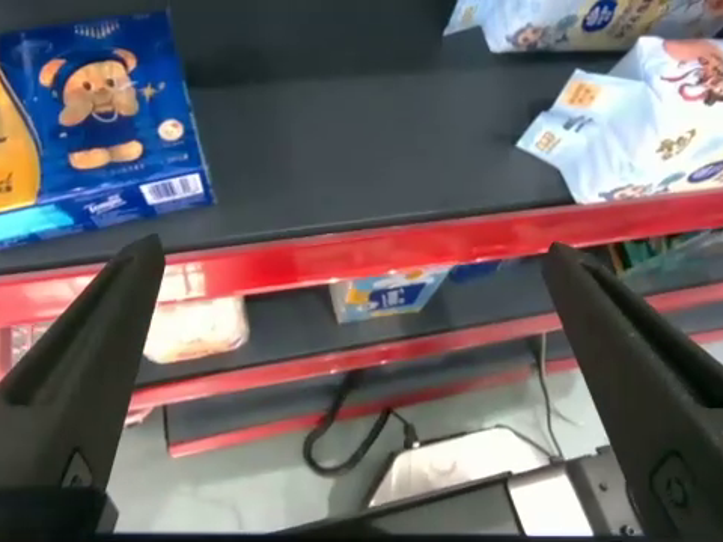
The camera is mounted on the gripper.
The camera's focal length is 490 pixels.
What depth would a depth sensor at the camera report for the tissue box at (65, 122)? Answer: Approximately 30.6 cm
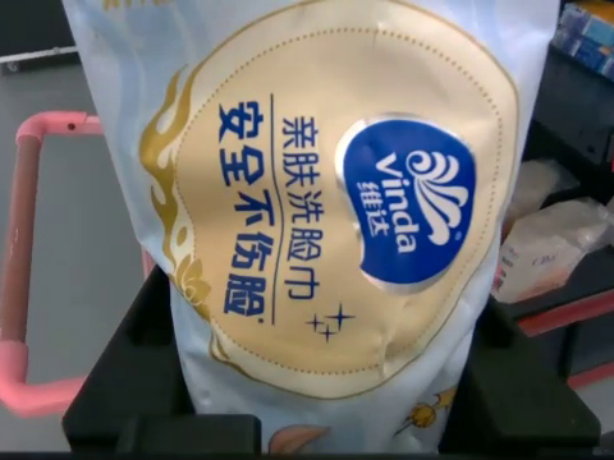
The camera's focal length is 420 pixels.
What depth would a depth sensor at the camera report for point (3, 90)? Answer: Approximately 201.0 cm
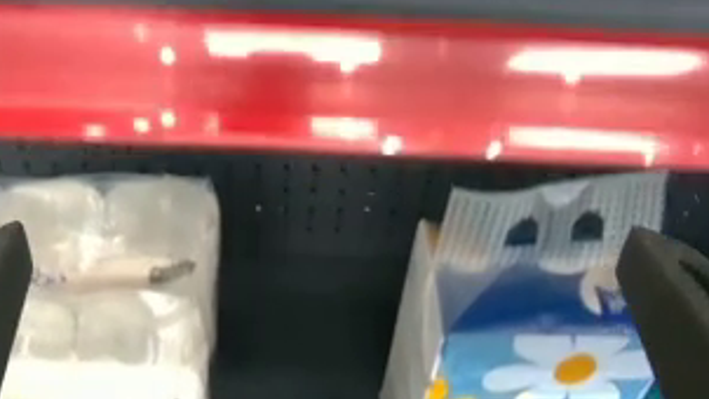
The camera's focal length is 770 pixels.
What depth would a depth sensor at the camera report for the blue-and-white tissue pack at (524, 362)? Answer: Approximately 44.5 cm
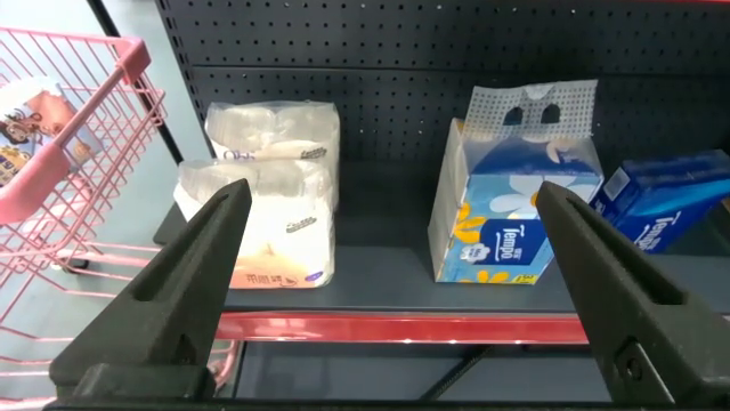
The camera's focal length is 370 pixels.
What depth would a depth sensor at the camera report for point (708, 219)? Answer: Approximately 58.9 cm
